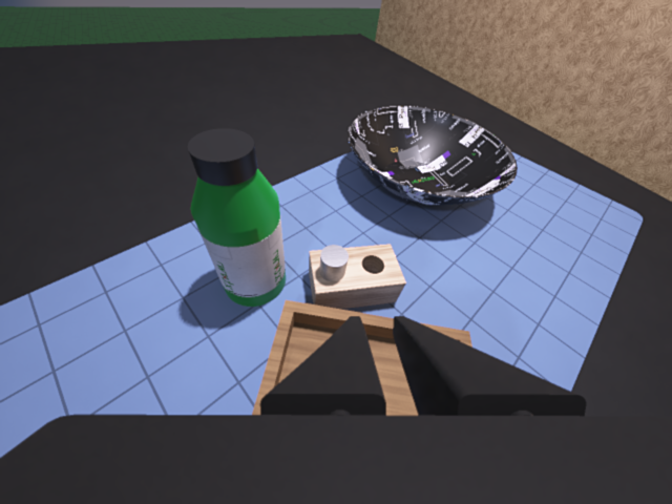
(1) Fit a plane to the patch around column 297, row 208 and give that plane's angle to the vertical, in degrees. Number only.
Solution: 90
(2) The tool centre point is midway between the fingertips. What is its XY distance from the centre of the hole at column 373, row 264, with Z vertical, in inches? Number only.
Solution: 3
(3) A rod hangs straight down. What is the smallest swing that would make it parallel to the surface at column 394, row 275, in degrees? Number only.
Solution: 90
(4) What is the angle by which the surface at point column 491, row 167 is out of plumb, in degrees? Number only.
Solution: 42
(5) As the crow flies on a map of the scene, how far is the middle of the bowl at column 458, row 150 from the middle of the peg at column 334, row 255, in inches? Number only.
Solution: 7
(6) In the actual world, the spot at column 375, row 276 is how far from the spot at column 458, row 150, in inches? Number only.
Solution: 9
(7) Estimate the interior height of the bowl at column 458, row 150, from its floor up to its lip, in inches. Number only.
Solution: 2
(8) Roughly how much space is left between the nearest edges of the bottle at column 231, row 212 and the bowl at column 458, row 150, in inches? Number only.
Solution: 4
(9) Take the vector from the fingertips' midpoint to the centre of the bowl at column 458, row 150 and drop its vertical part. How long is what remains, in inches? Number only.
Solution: 9
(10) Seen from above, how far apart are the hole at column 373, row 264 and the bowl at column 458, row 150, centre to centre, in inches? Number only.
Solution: 6
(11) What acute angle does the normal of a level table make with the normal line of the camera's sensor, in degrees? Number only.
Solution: 39
